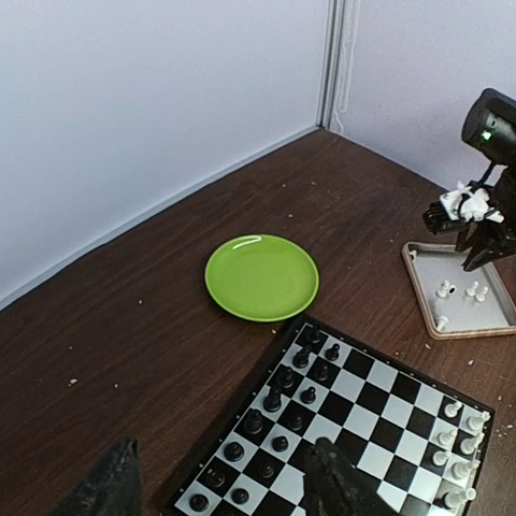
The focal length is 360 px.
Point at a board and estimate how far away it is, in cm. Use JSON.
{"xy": [375, 407], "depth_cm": 34.6}
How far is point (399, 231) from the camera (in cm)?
55.5
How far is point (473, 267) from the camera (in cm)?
39.9
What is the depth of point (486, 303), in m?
0.445
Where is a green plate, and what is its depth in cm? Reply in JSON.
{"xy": [260, 276], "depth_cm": 48.8}
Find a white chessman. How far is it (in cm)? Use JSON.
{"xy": [469, 445], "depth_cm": 29.9}
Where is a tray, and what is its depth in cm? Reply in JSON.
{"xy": [432, 263], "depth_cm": 50.3}
